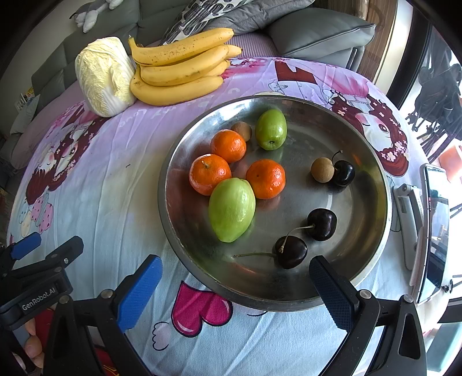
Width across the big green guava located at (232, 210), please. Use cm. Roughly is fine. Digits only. 4
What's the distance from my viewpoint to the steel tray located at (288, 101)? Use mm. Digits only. 189
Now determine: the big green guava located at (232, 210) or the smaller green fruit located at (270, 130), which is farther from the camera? smaller green fruit
